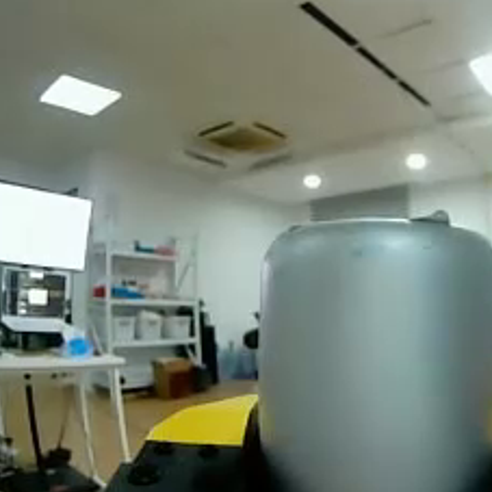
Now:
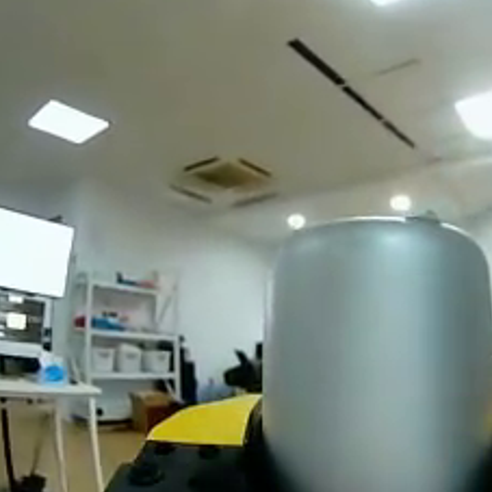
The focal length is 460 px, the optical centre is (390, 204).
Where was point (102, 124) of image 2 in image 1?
[115, 95]
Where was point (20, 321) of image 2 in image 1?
[41, 297]
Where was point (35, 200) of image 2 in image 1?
[50, 174]
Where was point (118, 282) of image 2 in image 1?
[136, 251]
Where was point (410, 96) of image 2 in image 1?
[424, 55]
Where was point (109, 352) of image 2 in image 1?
[130, 320]
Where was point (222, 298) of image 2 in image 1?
[240, 261]
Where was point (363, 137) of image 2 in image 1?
[377, 97]
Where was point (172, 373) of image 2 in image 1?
[192, 338]
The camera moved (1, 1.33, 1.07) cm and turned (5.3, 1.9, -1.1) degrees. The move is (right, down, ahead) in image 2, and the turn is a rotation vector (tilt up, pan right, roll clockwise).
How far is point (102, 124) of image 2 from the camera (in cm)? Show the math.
In image 1: (115, 95)
Lens distortion: too large to triangulate
Depth ≈ 315.2 cm
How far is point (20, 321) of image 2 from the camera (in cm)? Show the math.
In image 1: (41, 297)
Lens distortion: too large to triangulate
Depth ≈ 154.7 cm
